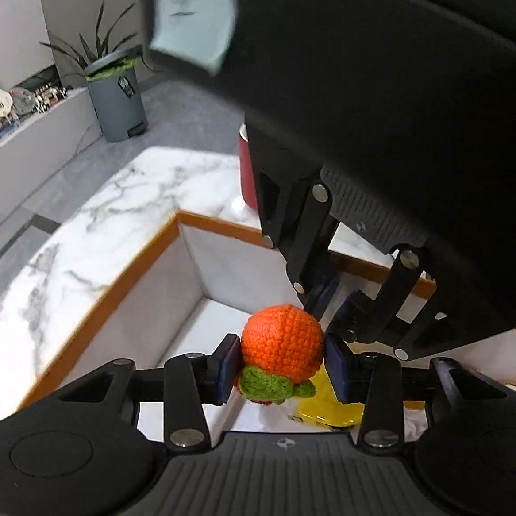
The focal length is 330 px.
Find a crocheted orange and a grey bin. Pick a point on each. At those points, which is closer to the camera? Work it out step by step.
Crocheted orange: at (283, 339), depth ≈ 13.6 cm
Grey bin: at (116, 95), depth ≈ 131.2 cm
Depths: 13.6 < 131.2
Closer to the camera: crocheted orange
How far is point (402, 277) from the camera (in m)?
0.130
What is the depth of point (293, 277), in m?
0.190
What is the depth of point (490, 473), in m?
0.041
